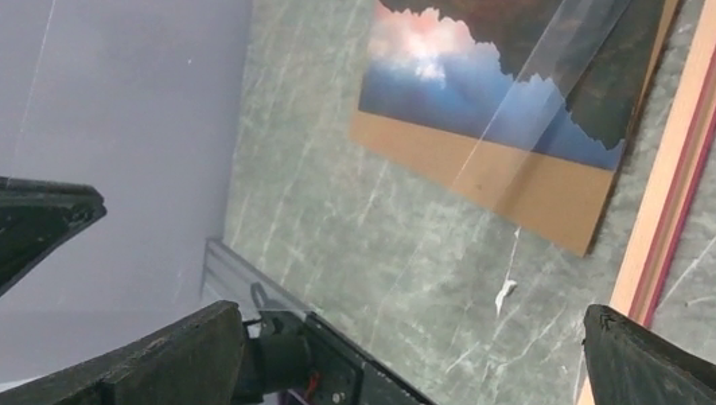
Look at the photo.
Q: Estimate the distance between the camera and point (220, 250). [cm]
A: 86.8 centimeters.
Q: Report the depth value at point (696, 400). [cm]
A: 7.6 centimeters.
Q: From where this photo was taken, how far away is point (552, 263)? [cm]
A: 41.2 centimeters.
Q: Find the real distance, not the image one, between point (202, 392) and point (112, 143). [cm]
A: 71.7 centimeters.
